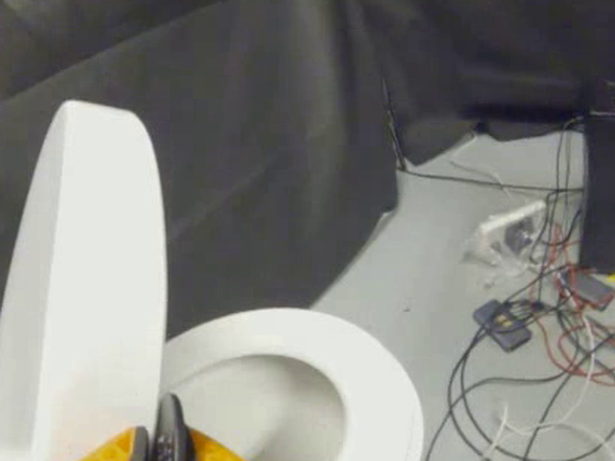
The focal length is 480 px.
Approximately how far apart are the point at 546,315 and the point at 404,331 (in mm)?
250

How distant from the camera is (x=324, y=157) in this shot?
1.009m

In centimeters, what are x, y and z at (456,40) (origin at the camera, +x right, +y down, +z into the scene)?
(40.8, -53.3, 110.2)

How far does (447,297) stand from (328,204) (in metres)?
0.343

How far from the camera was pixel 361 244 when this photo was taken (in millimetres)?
1124

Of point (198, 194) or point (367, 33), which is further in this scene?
point (367, 33)

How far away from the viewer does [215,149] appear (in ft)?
2.695

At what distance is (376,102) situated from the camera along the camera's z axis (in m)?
1.126

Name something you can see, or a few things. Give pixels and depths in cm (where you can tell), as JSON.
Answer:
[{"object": "pale grey floor", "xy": [457, 244], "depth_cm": 96.3}, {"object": "toilet", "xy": [294, 407]}]

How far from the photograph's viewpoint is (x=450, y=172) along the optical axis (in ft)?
4.026

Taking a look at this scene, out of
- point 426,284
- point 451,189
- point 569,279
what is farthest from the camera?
point 451,189

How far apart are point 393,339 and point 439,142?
28.60 inches

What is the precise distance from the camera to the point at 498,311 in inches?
29.80

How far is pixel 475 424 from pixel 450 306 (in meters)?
0.270

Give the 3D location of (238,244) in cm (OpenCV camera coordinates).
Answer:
(-12.5, 2.9, 88.0)

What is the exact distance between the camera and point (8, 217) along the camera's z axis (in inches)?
22.56

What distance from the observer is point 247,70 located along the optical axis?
2.790ft
